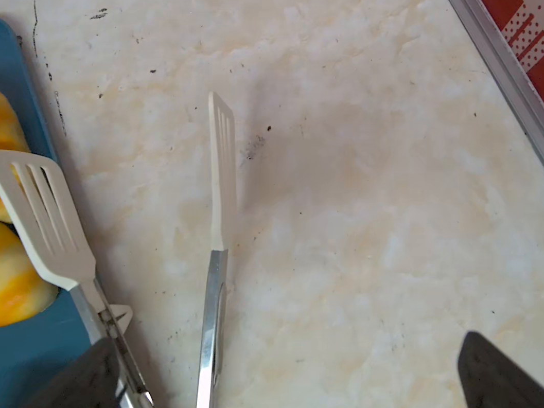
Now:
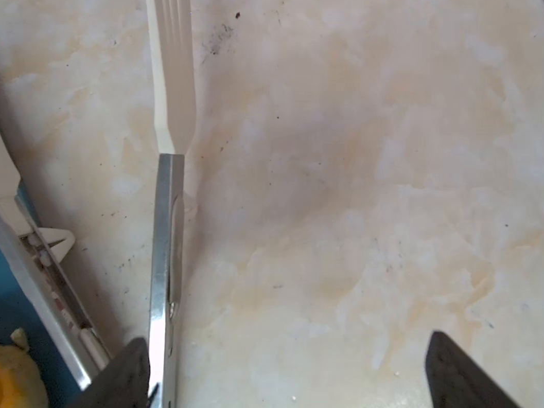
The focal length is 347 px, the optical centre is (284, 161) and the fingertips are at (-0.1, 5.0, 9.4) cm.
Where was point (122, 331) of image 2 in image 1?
[167, 396]
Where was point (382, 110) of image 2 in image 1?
[386, 209]
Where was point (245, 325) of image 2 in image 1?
[272, 394]
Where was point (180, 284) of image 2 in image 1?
[221, 357]
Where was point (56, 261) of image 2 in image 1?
[121, 333]
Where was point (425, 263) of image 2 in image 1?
[425, 343]
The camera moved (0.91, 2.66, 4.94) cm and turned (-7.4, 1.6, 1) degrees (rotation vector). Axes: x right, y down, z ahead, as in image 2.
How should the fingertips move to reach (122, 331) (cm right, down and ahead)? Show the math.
In image 1: (167, 396)
Lens distortion: small
With the camera's turn undone = (167, 396) rotated by (7.4, -1.6, -1) degrees = (169, 339)
Disparity in x = 169 - 122 = 47 px
Pixels from centre = 169 - 284 = -115 px
Depth = (focal length * move right - pixels from centre * move ahead) / disparity = (347 * 0.91 - (-115) * 4.94) / 47 = (315.77 - (-568.1)) / 47 = 883.87 / 47 = 18.8 cm
Right of the camera: about -8.9 cm
Down from the camera: about 8.7 cm
From the fingertips = (right, down, depth) - fingertips = (-8.9, 8.7, 18.8) - (-0.1, 5.0, 9.4) = (-8.8, 3.7, 9.4) cm
Between the fingers? no
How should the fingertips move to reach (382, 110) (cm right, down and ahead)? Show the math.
In image 1: (386, 209)
Lens distortion: small, but non-square pixels can throw off triangulation
Depth: about 20.5 cm
Right of the camera: about 5.7 cm
Down from the camera: about -2.8 cm
From the fingertips = (right, down, depth) - fingertips = (5.7, -2.8, 20.5) - (-0.1, 5.0, 9.4) = (5.8, -7.8, 11.1) cm
Between the fingers? no
